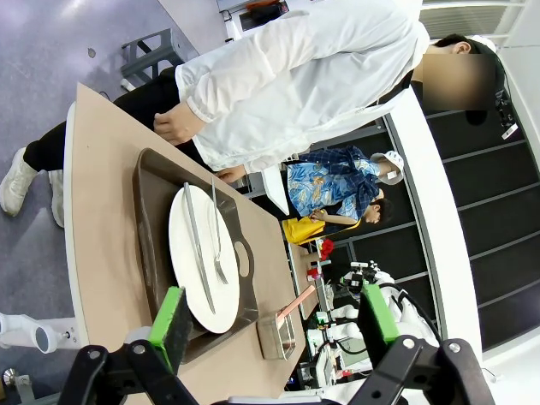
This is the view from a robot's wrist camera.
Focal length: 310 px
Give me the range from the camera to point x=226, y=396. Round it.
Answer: It's about 18 inches away.
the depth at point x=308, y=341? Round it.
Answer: Maybe 84 inches.
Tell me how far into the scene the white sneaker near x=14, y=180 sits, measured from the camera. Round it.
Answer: 34 inches.
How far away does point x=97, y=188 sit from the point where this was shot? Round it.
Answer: Maybe 13 inches.
